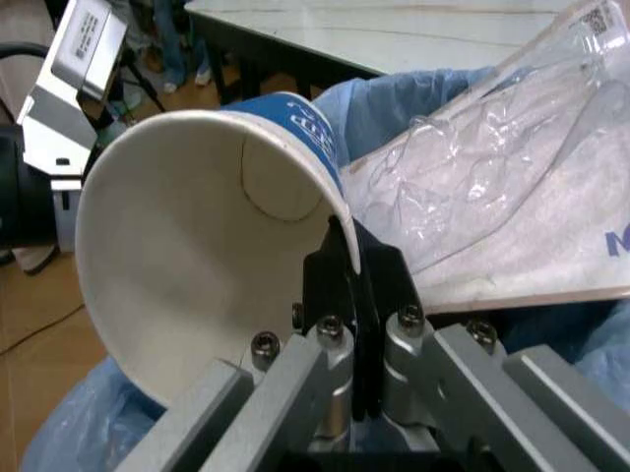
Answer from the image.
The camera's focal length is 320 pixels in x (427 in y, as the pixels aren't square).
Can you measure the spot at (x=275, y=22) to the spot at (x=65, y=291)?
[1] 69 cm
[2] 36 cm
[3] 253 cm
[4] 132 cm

4

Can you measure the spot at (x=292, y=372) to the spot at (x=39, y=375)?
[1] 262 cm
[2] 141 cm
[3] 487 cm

2

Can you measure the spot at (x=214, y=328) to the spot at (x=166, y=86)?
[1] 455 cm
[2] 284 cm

2

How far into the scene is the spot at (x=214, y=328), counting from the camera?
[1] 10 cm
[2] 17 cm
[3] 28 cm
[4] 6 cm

2

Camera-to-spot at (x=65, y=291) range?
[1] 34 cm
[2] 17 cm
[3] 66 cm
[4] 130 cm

4

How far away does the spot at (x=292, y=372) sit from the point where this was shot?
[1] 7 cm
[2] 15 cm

1

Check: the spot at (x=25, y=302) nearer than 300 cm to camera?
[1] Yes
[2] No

1

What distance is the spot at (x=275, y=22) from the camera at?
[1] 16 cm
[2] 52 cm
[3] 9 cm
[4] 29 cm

2

